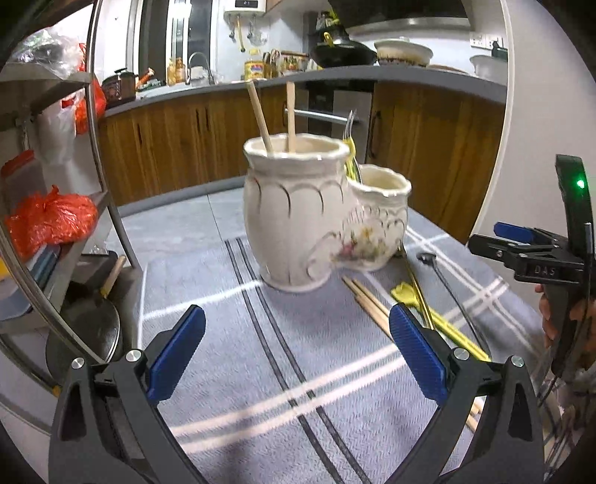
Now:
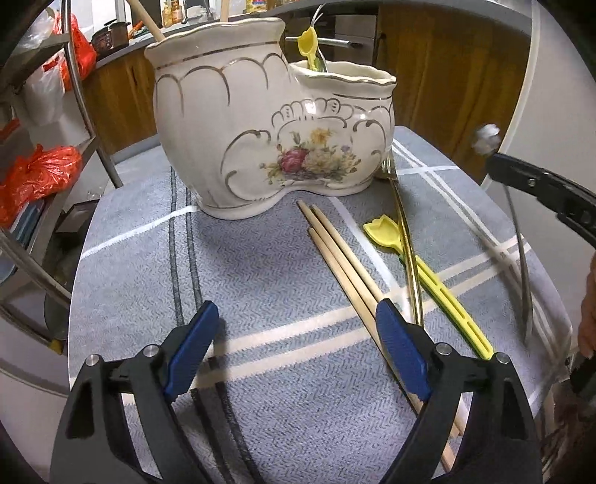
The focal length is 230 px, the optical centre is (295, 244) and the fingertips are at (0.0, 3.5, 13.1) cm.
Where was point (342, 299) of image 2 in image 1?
[387, 340]
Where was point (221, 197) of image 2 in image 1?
[297, 277]
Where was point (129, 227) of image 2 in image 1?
[198, 295]
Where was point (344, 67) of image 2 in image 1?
[373, 173]
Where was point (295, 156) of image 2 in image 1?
[348, 247]
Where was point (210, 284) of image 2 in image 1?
[294, 341]
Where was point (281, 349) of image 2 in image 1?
[356, 377]
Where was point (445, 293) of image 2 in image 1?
[450, 327]
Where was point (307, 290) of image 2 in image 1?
[364, 338]
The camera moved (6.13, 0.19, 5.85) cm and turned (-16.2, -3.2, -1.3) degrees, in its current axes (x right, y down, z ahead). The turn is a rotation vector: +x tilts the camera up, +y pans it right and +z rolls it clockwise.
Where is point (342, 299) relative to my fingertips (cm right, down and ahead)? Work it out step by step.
In image 1: (387, 340)
Lens distortion: too large to triangulate
Estimated depth ~ 12.8 cm
Right of the camera ~ 2.7 cm
Down from the camera ~ 3.2 cm
Offset = (right, down, depth) - fingertips = (2.7, 3.2, 12.8) - (0.0, 3.5, 13.1) = (2.7, -0.3, -0.3) cm
Would the fingertips close on that exact spot? maybe
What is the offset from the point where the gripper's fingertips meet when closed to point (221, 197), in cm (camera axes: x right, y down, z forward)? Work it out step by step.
In image 1: (297, 277)
Lens distortion: small
With the camera's turn undone = (297, 277) rotated by (16.2, 3.2, 1.3) degrees = (310, 212)
Shift in x = 310 - 221 = 89 px
Pixels from centre = 310 - 295 = 15 px
Depth = (focal length * move right - pixels from centre * move ahead) / shift = (230 * 6.13 - 15 * 5.85) / 89 = (1409.9 - 87.75) / 89 = 1322.15 / 89 = 14.9 cm
Right of the camera ~ -5.0 cm
Down from the camera ~ -3.2 cm
Offset = (right, down, depth) - fingertips = (-5.0, -3.2, 14.9) - (0.0, 3.5, 13.1) = (-5.0, -6.7, 1.8) cm
Would the fingertips close on that exact spot? no
